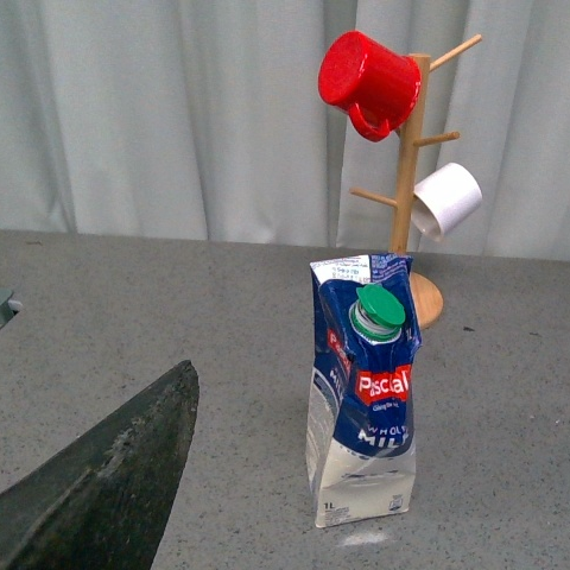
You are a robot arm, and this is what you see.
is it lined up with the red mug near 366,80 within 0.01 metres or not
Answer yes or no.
No.
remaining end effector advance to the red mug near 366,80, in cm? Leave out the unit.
35.8
